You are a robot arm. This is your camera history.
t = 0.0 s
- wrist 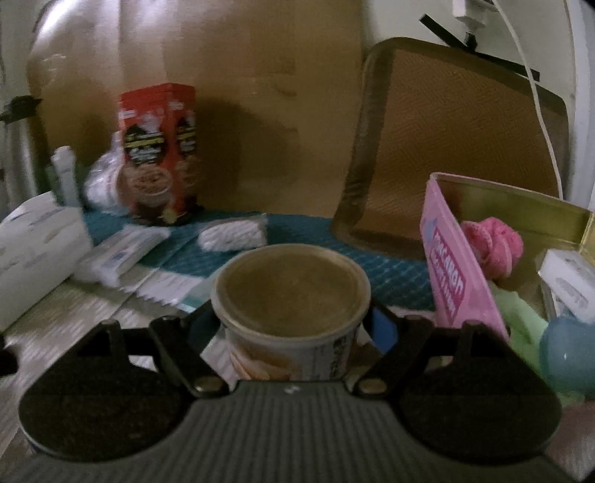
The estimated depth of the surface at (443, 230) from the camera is 193 mm.
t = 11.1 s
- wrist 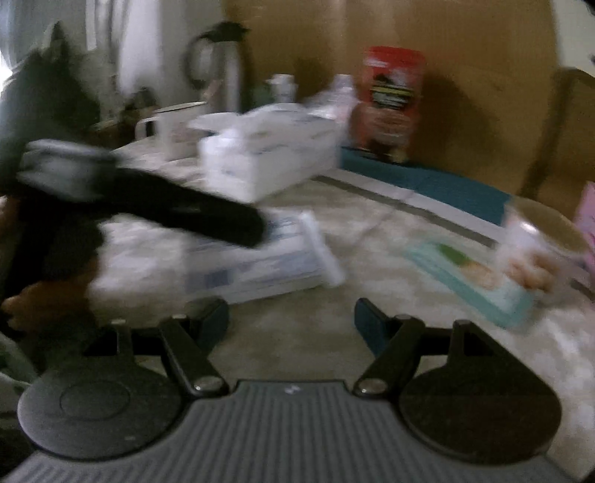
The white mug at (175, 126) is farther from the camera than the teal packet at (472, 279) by 211 mm.
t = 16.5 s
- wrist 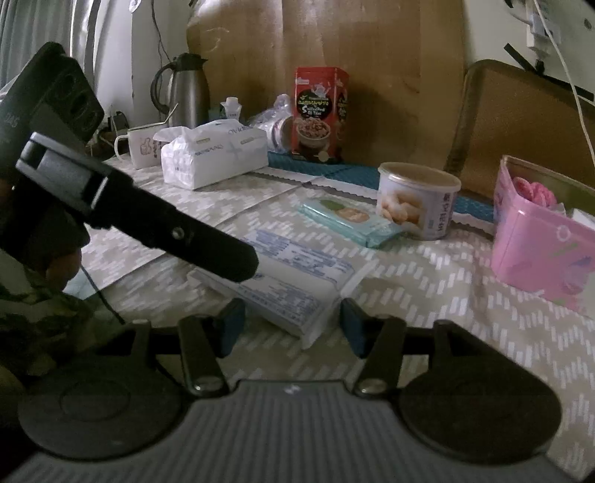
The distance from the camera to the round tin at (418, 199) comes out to 217 mm.
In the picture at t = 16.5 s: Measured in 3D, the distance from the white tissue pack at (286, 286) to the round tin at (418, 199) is 142 mm.
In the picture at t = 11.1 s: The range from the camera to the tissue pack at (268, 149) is 262 mm.
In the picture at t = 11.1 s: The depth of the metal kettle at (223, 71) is 499 mm.
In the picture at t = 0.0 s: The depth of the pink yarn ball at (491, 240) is 198 mm.
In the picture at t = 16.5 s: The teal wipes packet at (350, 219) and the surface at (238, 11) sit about 677 mm from each other.
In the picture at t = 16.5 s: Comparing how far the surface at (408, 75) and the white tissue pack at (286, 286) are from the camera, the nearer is the white tissue pack at (286, 286).
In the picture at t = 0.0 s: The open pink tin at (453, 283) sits 154 mm from the camera.
